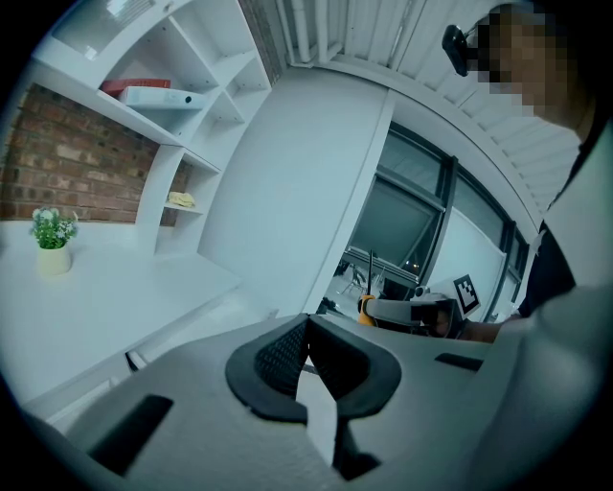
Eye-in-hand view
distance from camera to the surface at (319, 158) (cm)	97.1
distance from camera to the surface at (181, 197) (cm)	56.3
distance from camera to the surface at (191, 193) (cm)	71.4
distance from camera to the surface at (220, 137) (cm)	68.3
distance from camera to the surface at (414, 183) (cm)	117.5
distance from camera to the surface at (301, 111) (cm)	95.8
